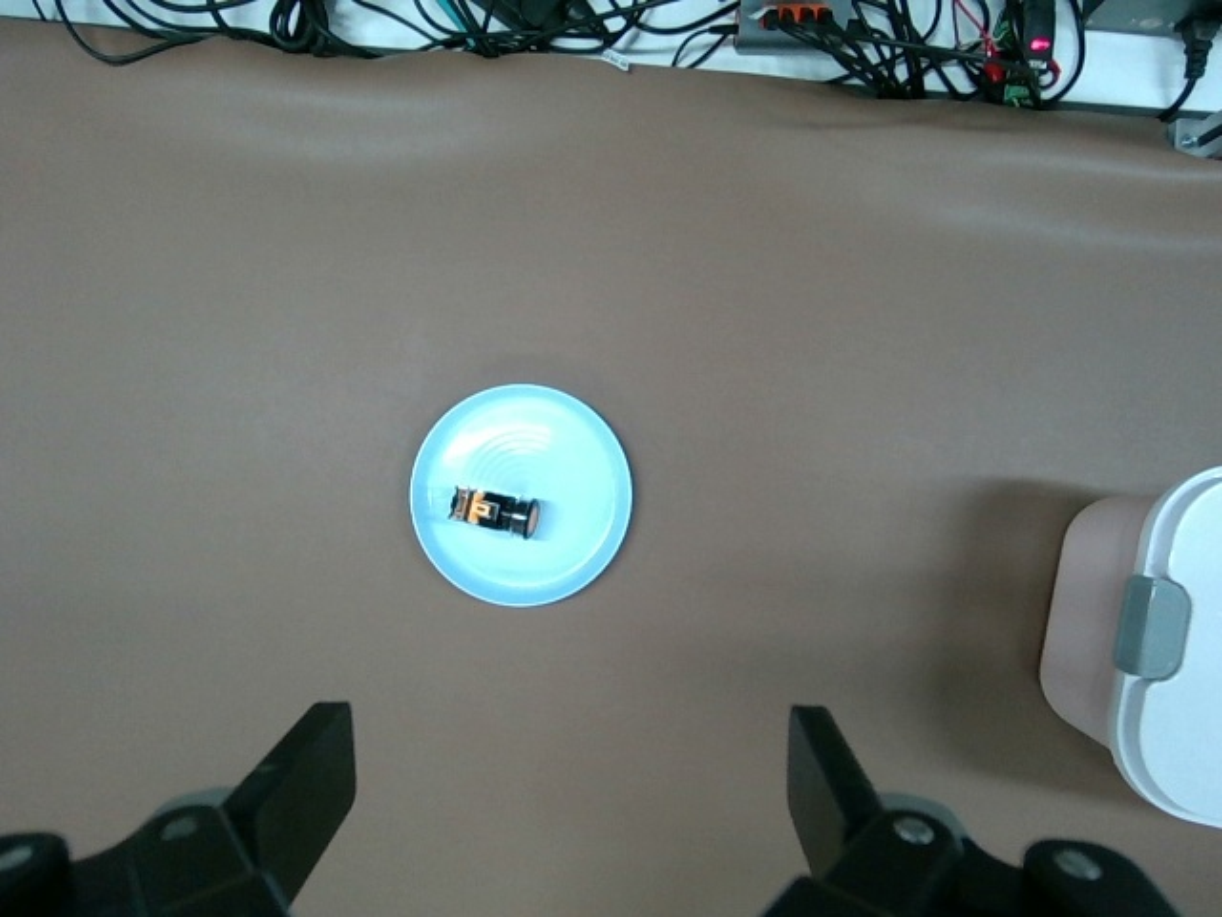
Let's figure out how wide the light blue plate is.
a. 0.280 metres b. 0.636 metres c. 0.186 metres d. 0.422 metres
c.
